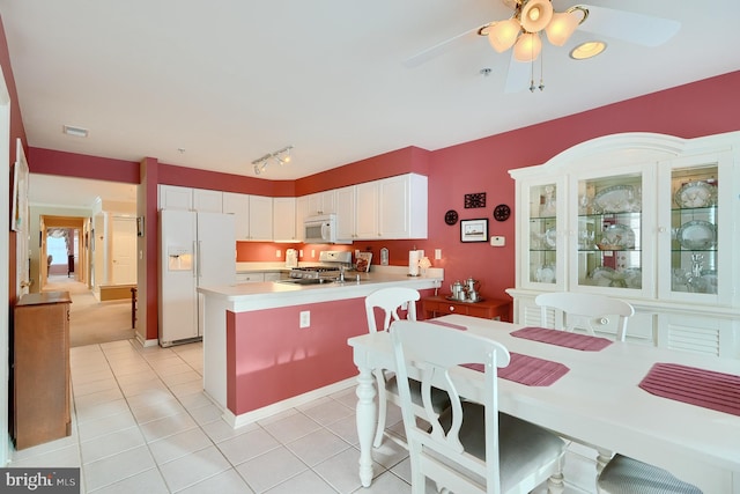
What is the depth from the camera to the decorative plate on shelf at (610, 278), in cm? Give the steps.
Edges: (591, 278), (625, 280)
Physical size across the line of sight: about 25.8 cm
Size in the image = sqrt((625 - 591)^2 + (280 - 278)^2) = 34 px
Focal length: about 350 px
Depth = focal length * physical size / size in the image = 350 * 25.8 / 34 = 265.6 cm
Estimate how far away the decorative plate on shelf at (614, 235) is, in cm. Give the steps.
Edges: (597, 244), (635, 244)
Physical size across the line of sight: about 27.9 cm
Size in the image = 635 - 597 = 38 px
Depth = focal length * physical size / size in the image = 350 * 27.9 / 38 = 257.0 cm
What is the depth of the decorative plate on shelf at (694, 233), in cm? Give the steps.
Edges: (676, 235), (716, 235)
Physical size across the line of sight: about 25.6 cm
Size in the image = 716 - 676 = 40 px
Depth = focal length * physical size / size in the image = 350 * 25.6 / 40 = 224.0 cm
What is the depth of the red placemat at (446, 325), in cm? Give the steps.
Edges: (426, 320), (467, 329)
Physical size across the line of sight: about 24.6 cm
Size in the image = sqrt((467 - 426)^2 + (329 - 320)^2) = 42 px
Depth = focal length * physical size / size in the image = 350 * 24.6 / 42 = 205.0 cm
